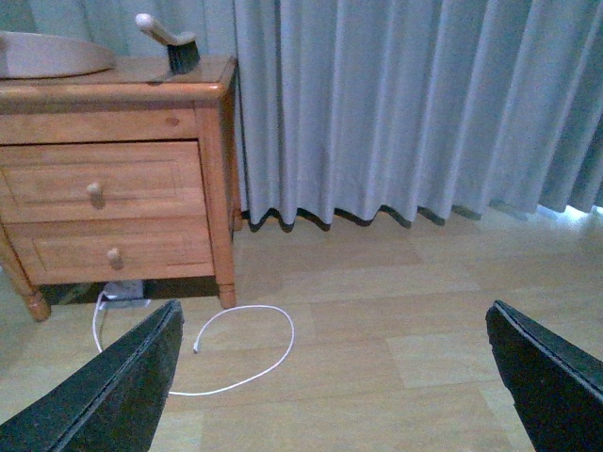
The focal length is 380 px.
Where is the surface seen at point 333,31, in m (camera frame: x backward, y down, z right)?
(-0.865, -0.461, 0.072)

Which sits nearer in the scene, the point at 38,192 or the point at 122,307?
the point at 38,192

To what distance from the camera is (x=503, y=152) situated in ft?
3.39

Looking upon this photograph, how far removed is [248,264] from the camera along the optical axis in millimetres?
1036

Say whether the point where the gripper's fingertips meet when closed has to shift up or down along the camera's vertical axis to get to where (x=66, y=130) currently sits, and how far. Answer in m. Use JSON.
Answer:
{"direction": "up", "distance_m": 0.189}

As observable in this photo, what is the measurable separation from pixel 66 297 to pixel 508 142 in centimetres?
121.0

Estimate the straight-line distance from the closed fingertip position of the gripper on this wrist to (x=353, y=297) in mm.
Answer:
853

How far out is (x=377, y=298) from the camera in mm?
927

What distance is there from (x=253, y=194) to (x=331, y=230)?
0.28 metres

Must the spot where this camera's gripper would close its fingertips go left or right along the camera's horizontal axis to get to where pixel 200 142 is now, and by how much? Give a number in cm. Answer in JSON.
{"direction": "left", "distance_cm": 18.5}

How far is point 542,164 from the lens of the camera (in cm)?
100.2

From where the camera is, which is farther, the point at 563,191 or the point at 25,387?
the point at 563,191

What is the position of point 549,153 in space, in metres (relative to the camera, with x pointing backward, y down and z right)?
(-0.986, -0.205, 0.658)

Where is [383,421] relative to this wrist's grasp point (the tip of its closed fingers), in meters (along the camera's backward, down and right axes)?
(-0.553, 0.314, 0.136)

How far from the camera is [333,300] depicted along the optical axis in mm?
918

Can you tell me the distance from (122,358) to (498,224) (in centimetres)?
133.1

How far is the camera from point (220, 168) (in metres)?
0.68

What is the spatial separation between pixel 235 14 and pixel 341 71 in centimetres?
27.2

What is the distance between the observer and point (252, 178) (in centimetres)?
100.5

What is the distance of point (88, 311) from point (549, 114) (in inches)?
48.45

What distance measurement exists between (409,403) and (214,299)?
48.9cm

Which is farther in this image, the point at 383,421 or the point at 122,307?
the point at 122,307

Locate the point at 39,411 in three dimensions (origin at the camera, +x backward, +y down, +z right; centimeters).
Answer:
(-6.3, 3.1, -4.5)

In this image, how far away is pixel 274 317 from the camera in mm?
863

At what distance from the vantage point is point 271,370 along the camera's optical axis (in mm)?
743

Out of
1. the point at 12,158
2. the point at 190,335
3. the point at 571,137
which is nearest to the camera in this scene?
the point at 12,158

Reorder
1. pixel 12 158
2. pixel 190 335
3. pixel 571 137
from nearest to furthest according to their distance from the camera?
pixel 12 158
pixel 190 335
pixel 571 137
